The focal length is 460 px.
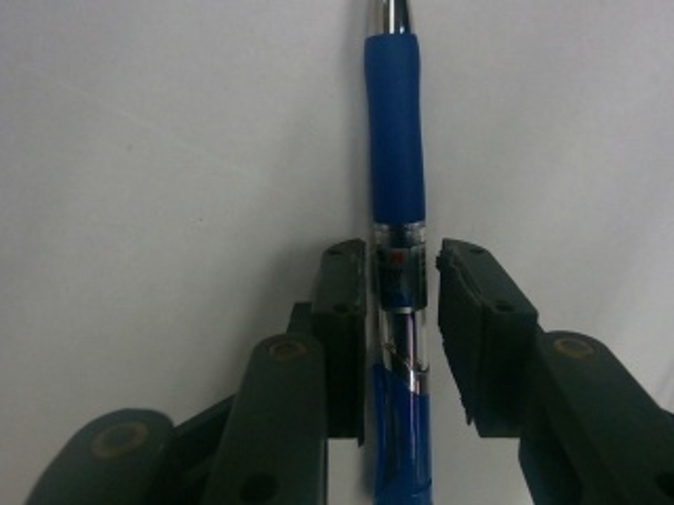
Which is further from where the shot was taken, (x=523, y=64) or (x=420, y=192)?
(x=523, y=64)

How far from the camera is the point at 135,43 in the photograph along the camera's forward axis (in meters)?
0.090

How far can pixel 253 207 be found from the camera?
0.334 ft

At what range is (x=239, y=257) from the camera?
4.08 inches

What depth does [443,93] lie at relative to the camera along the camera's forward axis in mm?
105

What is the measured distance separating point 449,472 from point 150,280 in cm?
9.8

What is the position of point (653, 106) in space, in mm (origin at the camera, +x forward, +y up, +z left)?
(117, 39, -85)

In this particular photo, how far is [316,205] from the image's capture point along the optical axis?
0.105 metres

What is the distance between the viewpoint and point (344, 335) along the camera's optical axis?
0.236ft

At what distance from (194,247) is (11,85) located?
0.145 feet

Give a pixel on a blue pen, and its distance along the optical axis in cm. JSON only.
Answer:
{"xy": [394, 158], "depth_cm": 9.2}

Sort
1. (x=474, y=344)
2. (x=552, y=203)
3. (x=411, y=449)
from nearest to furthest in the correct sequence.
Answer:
(x=474, y=344)
(x=411, y=449)
(x=552, y=203)

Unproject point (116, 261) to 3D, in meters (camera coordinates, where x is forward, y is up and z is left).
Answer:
(0.099, -0.002, 0.046)

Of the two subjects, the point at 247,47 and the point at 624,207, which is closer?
the point at 247,47

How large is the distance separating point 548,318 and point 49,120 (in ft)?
0.420

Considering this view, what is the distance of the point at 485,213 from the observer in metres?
0.114

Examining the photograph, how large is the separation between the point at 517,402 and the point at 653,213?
87 millimetres

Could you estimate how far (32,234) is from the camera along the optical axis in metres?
0.094
